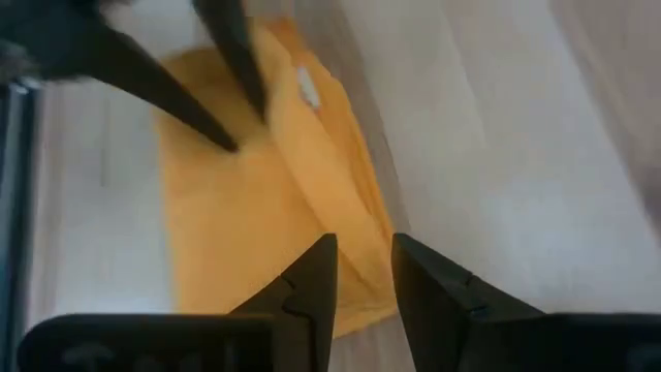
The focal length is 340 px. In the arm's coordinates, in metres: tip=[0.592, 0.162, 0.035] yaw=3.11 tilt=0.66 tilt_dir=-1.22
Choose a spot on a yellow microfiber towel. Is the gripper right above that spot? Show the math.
Yellow microfiber towel: at (255, 200)
Going straight down, the gripper lands at: (384, 253)
Error right in the image ≈ -0.069 m
Error up in the image ≈ 0.029 m
Image right, in the arm's axes = (cos(yaw), sin(yaw)) = (cos(3.11), sin(3.11)) = (-1.000, 0.032)
Image up, in the arm's axes = (-sin(yaw), cos(yaw)) = (-0.032, -1.000)
Move = error right × image right + error up × image up = -0.069 × (-1.000, 0.032) + 0.029 × (-0.032, -1.000) = (0.068, -0.031) m
New position = tip + move = (0.592, 0.162) + (0.068, -0.031) = (0.660, 0.131) m
Length of the move = √(0.068² + (-0.031)²) = 0.075 m
Lined up (within 0.02 m)? 0.075 ≥ 0.02, so no
